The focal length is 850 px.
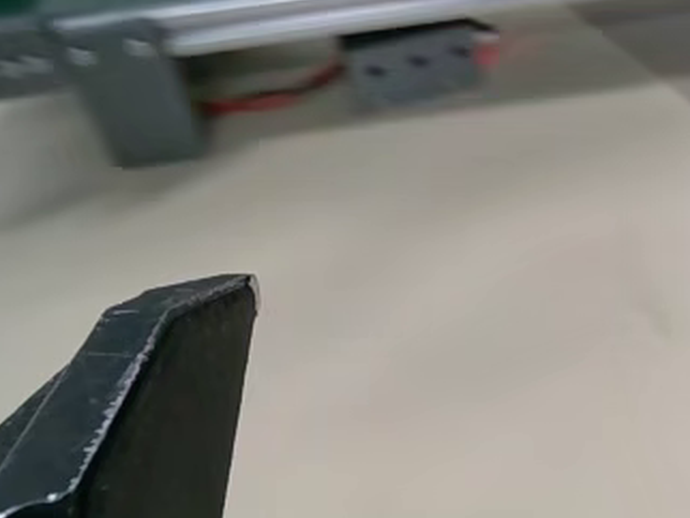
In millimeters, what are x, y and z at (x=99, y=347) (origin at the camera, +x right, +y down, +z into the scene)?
(-20, 7, 74)

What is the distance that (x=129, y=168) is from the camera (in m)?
0.38

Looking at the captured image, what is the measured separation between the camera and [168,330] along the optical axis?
7.7 centimetres

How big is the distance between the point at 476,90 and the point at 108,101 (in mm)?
155

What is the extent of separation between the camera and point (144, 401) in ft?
0.23

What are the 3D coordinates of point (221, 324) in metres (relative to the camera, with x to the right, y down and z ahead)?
(-0.013, 0.007, 0.092)

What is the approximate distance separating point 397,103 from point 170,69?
0.312ft

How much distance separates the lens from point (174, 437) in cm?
7.5

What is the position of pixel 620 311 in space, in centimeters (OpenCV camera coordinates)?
(9.2, 1.7, 27.4)

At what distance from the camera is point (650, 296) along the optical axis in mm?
277

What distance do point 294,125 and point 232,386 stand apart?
0.967 feet

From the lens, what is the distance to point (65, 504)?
0.06m

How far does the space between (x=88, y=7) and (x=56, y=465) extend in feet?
1.02

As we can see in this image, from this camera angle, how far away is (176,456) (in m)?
0.08

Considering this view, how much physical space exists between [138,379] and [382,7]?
0.928 feet

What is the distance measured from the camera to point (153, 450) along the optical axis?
7.1 cm

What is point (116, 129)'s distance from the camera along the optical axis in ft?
1.20
